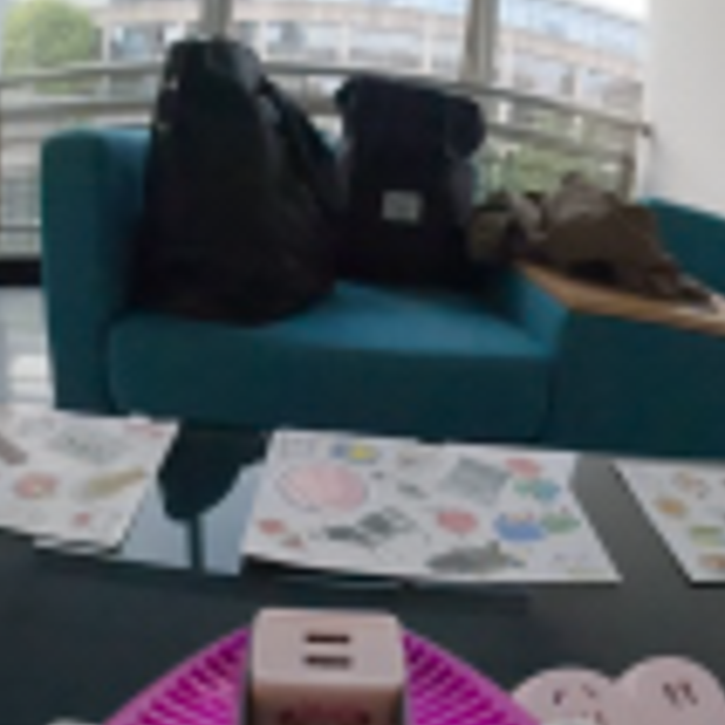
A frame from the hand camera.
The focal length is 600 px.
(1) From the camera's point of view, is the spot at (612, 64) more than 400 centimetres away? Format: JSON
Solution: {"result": false}
